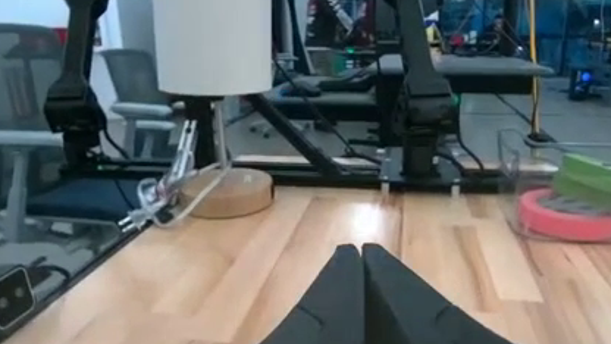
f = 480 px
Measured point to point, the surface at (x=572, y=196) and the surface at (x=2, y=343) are 62.1 cm apart.
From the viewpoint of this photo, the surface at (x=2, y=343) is 40.6 cm away.
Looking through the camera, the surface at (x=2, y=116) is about 155.8 cm away.
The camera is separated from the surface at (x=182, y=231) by 62.4 cm.
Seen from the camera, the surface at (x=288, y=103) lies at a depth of 131.1 cm.
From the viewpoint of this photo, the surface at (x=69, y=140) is 85.6 cm away.
